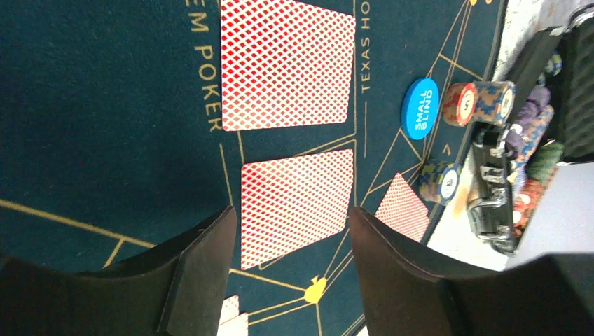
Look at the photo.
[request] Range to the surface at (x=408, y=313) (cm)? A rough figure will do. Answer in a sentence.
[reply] The surface at (x=408, y=313) appears at a camera distance of 7 centimetres.
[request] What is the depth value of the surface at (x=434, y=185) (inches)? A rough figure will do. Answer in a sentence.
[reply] The z-distance from the camera to the surface at (x=434, y=185) is 11 inches.
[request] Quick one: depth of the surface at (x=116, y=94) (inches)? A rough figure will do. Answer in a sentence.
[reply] The distance from the camera to the surface at (x=116, y=94) is 4 inches.
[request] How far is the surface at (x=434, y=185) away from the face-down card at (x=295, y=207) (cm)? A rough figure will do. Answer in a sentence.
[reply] Measured in 3D, the distance from the surface at (x=434, y=185) to the face-down card at (x=295, y=207) is 15 centimetres.
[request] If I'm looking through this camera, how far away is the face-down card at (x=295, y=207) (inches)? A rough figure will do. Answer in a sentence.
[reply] Relative to the camera, the face-down card at (x=295, y=207) sits at a depth of 7 inches.
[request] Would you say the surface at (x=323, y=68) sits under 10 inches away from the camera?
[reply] yes
